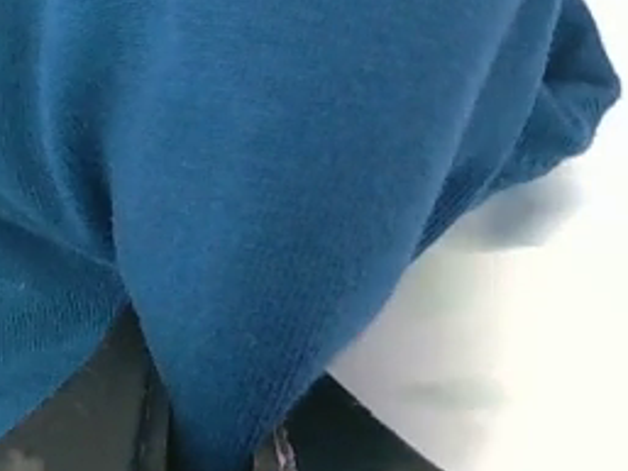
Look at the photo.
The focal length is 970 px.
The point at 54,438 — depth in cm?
8.5 centimetres.
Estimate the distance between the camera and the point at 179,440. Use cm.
8.8 centimetres.
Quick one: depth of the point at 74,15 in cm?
9.9 centimetres.
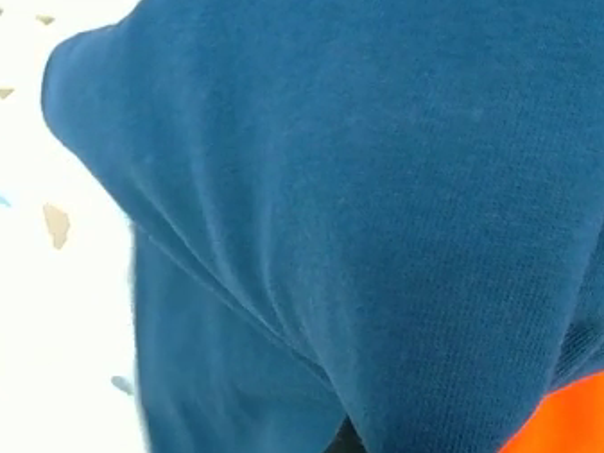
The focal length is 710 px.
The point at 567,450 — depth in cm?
24.3 centimetres.
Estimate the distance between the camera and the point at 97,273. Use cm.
29.9 centimetres.
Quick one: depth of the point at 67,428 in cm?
28.9 centimetres.
